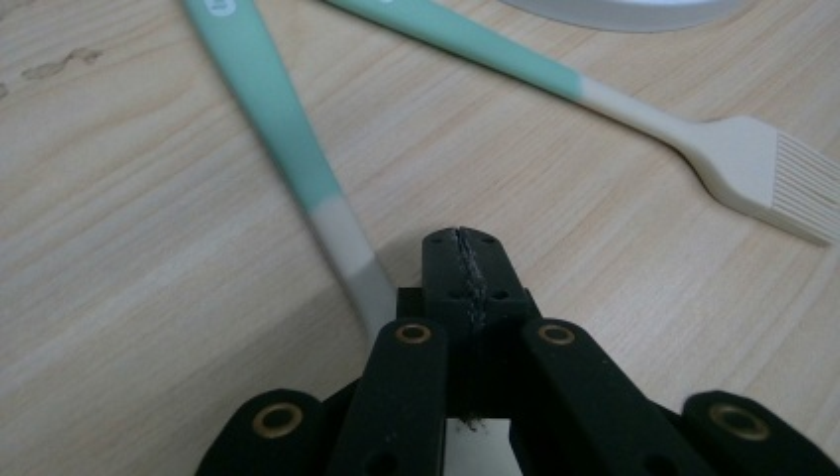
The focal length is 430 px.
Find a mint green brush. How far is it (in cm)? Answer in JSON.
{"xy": [765, 175], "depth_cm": 13.6}
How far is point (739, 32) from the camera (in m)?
0.163
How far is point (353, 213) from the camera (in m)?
0.116
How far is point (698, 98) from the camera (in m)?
0.150
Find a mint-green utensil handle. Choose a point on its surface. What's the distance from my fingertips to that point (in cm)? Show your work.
Where the fingertips would meet: at (456, 266), depth: about 11.4 cm
Mint-green utensil handle: at (228, 24), depth: about 12.0 cm
Forward = object depth - fingertip depth = 12.0 - 11.4 = 0.6 cm
Right of the fingertips: about -6.3 cm
Down from the fingertips: about -6.7 cm
Total distance = sqrt(forward^2 + right^2 + down^2) = sqrt(0.6^2 + (-6.3)^2 + (-6.7)^2) = 9.2 cm
